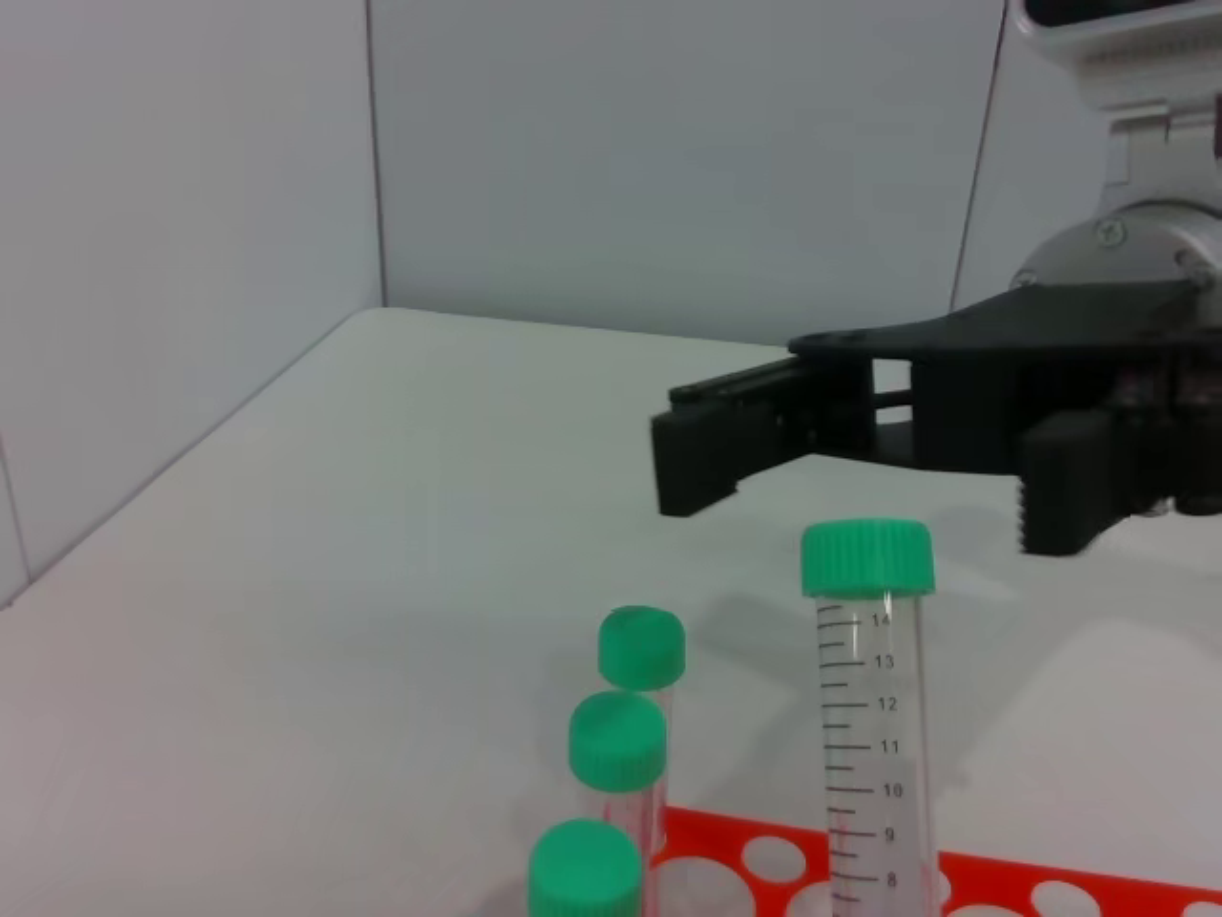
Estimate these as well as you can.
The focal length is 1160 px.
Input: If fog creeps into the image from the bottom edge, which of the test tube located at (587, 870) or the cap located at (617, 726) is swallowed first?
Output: the test tube
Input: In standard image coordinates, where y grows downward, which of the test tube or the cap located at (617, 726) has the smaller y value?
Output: the cap
